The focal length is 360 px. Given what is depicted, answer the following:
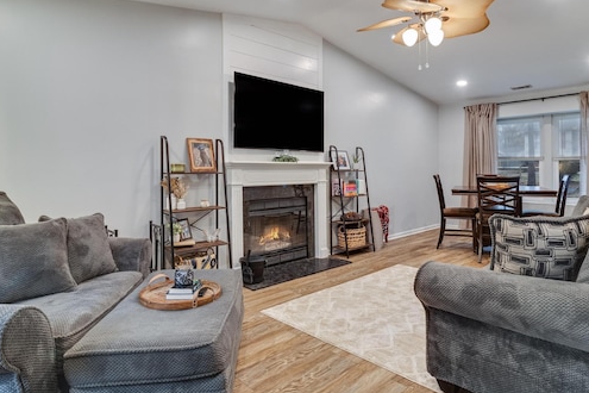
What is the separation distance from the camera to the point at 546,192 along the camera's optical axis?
13.9 feet

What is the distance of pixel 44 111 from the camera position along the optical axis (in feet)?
9.20

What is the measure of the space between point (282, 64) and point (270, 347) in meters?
3.06

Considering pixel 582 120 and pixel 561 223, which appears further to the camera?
pixel 582 120

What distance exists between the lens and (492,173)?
6.04m

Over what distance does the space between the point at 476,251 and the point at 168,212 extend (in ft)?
12.7

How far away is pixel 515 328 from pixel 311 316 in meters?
1.57

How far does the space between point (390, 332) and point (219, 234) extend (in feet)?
6.49

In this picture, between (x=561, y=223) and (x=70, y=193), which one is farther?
(x=70, y=193)

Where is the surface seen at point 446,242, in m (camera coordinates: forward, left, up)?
(5.48, -2.34, -0.69)

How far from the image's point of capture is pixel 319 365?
2.11 meters

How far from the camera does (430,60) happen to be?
15.1 ft

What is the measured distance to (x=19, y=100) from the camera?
2.71 m

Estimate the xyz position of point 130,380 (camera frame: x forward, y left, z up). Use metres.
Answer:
(1.45, 0.64, -0.71)

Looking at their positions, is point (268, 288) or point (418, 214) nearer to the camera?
point (268, 288)

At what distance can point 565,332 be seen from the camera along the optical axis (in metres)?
1.33

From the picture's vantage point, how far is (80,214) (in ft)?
9.79

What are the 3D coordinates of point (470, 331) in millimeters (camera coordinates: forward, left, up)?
(1642, -802, -610)

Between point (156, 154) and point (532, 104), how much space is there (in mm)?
5760

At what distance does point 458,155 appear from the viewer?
6.57m

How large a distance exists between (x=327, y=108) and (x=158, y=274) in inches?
122

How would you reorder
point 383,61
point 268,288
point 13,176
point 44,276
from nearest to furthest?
point 44,276 → point 13,176 → point 268,288 → point 383,61

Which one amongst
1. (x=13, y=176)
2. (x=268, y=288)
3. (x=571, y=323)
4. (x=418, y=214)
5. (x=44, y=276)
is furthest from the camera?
(x=418, y=214)
